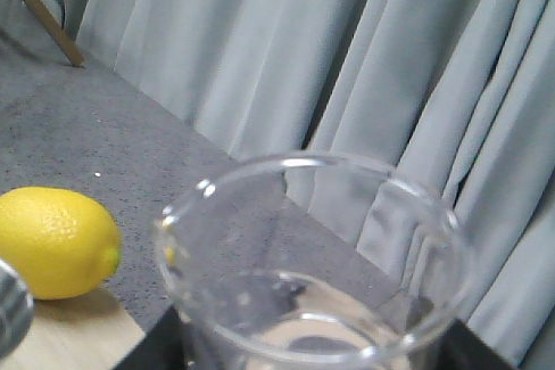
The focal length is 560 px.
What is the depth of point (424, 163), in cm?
57.3
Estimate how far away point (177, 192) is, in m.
0.584
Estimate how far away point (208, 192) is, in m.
0.107
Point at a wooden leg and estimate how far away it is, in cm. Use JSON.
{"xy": [56, 35], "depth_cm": 77.4}
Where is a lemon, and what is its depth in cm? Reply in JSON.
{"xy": [56, 235], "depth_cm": 30.6}
